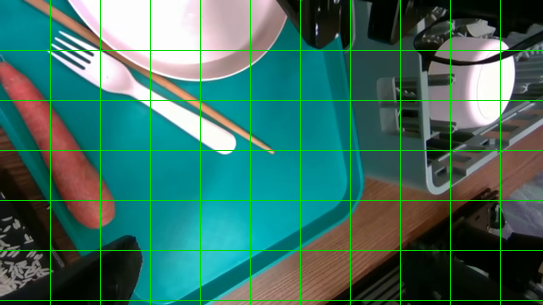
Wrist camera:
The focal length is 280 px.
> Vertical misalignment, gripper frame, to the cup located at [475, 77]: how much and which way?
0.6 inches up.
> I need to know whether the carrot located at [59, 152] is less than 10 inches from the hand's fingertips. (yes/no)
Yes.
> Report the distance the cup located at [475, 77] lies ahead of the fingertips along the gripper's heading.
9.1 inches.
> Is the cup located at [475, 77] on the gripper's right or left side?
Right.
